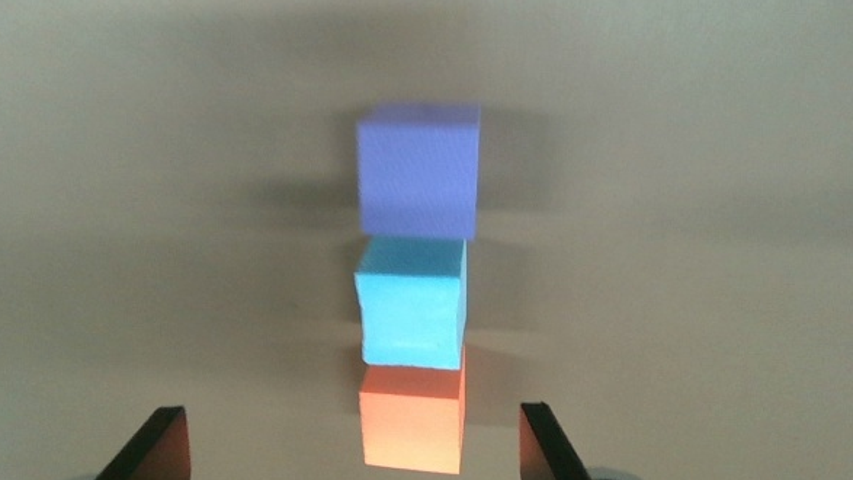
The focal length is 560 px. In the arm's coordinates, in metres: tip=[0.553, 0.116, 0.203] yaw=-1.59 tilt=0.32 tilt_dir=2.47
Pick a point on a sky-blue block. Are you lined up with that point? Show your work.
Sky-blue block: at (409, 278)
Where the gripper would land: (419, 231)
Gap right in the image ≈ -0.005 m
Gap up in the image ≈ -0.027 m
Image right, in the arm's axes = (cos(yaw), sin(yaw)) = (cos(-1.59), sin(-1.59)) = (-0.019, -1.000)
Image up, in the arm's axes = (-sin(yaw), cos(yaw)) = (1.000, -0.019)
Move = gap right * image right + gap up * image up = -0.005 * (-0.019, -1.000) + (-0.027) * (1.000, -0.019) = (-0.027, 0.006) m
New position = tip + move = (0.553, 0.116) + (-0.027, 0.006) = (0.526, 0.122) m
Length of the move = sqrt((-0.027)^2 + 0.006^2) = 0.028 m
Lined up (within 0.02 m)? 0.028 >= 0.02, so no
